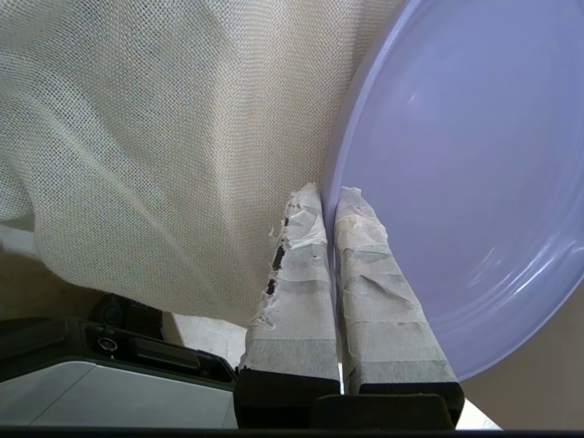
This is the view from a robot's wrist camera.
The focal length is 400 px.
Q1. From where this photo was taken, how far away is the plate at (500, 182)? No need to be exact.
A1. Estimated at 20 cm.

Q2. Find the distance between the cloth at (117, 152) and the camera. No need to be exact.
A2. I'd say 12 cm.

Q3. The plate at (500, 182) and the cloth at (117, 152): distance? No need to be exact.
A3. 17 cm

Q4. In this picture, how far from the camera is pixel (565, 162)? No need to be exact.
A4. The camera is 21 cm from pixel (565, 162).

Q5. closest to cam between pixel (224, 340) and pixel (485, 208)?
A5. Pixel (485, 208) is in front.

